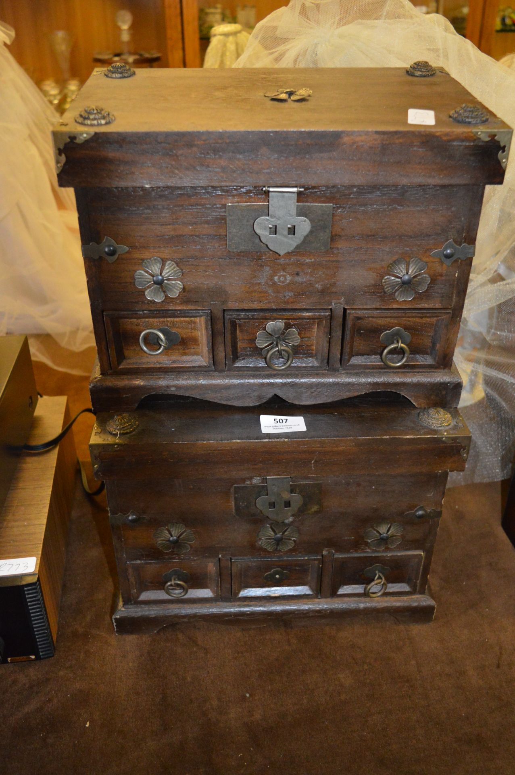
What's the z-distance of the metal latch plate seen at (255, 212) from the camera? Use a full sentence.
The range from the camera to the metal latch plate seen at (255, 212) is 87.8 centimeters.
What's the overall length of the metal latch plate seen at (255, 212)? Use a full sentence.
Physically, the metal latch plate seen at (255, 212) is about 8.6 centimeters in length.
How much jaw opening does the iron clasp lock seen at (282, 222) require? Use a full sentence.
The span of the iron clasp lock seen at (282, 222) from edge to edge is 4.7 centimeters.
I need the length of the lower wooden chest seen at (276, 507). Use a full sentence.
The estimate for the length of the lower wooden chest seen at (276, 507) is 31.1 centimeters.
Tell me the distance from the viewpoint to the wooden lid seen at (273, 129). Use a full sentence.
The wooden lid seen at (273, 129) appears at a camera distance of 84.0 centimeters.
